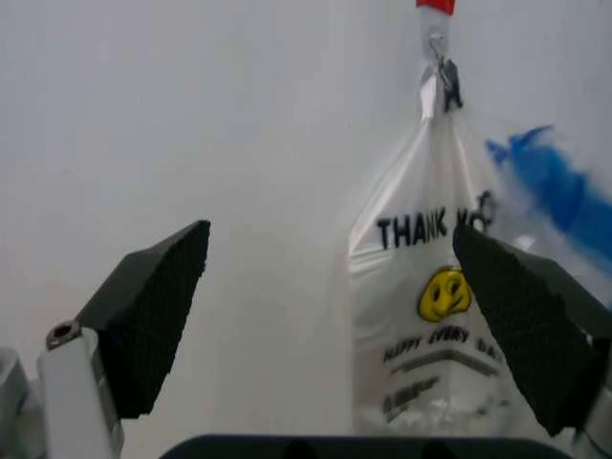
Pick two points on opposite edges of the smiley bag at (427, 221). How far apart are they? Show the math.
Physical size ≈ 20.0 cm
Endpoints: (354, 224), (498, 220)
Size in the image = sqrt((498 - 354)^2 + (224 - 220)^2) = 144 px
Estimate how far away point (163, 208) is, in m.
0.413
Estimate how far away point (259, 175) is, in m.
0.426
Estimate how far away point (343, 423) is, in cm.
47.4
